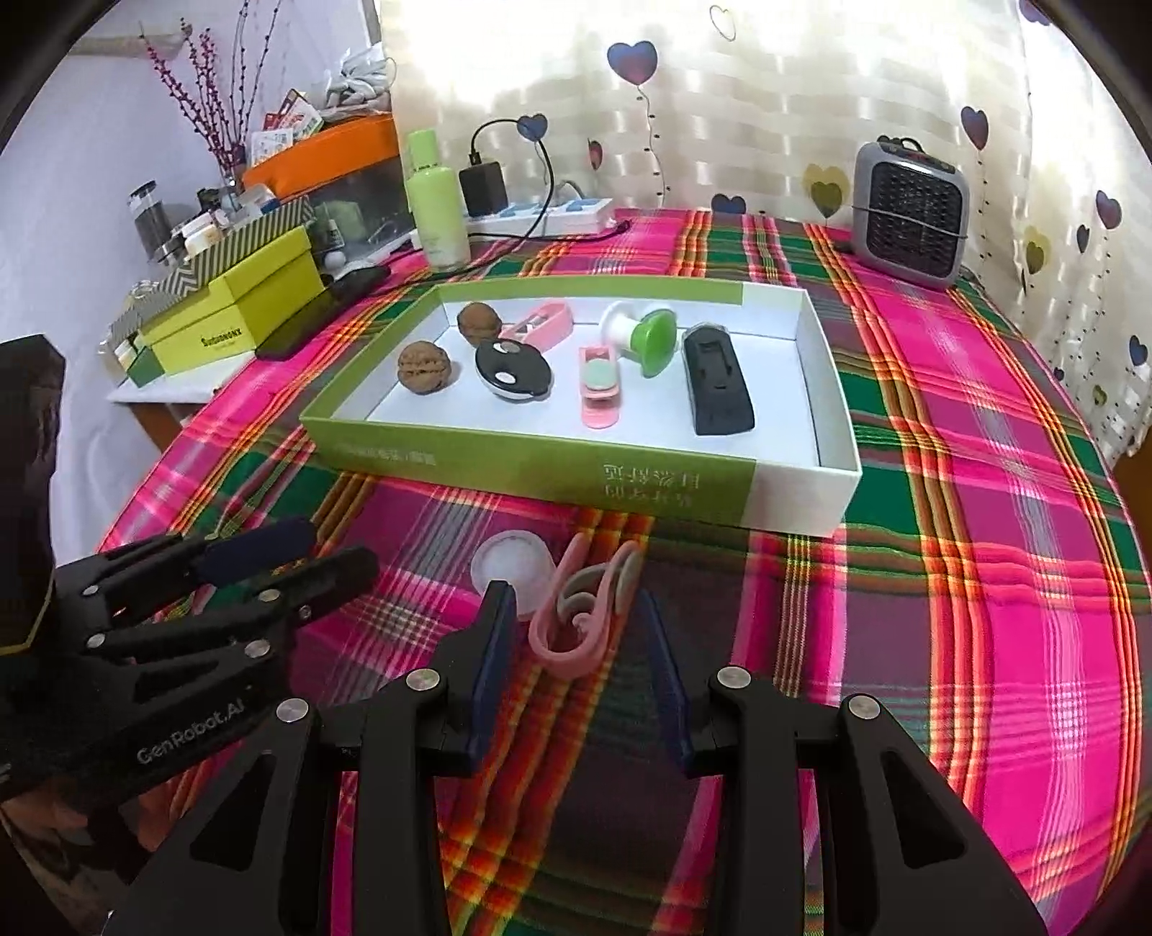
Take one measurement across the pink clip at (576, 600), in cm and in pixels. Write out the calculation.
Physical span ≈ 2.1 cm
Opposite edges: (549, 587), (613, 618)
Span in the image = √((613 - 549)² + (618 - 587)²) = 71 px
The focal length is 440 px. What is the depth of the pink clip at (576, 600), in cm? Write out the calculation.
Distance from the camera = focal length × physical span / span in the image = 440 × 2.1 / 71 = 13.0 cm
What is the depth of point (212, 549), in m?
0.126
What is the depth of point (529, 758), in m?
0.113
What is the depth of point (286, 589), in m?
0.115
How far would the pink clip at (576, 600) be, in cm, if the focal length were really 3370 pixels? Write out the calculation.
Distance from the camera = focal length × physical span / span in the image = 3370 × 2.1 / 71 = 99.7 cm
